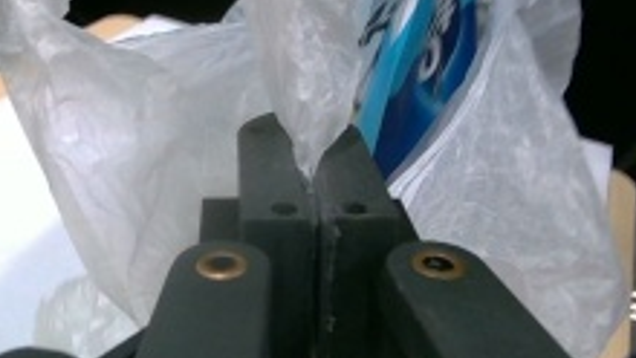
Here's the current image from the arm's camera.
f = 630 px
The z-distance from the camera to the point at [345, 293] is 8.2 centimetres.
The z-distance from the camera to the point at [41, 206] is 43.3 centimetres.
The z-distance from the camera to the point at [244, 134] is 10.6 centimetres.
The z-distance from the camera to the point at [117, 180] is 12.4 centimetres.
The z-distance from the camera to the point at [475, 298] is 6.9 centimetres.
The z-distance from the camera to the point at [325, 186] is 8.9 centimetres.
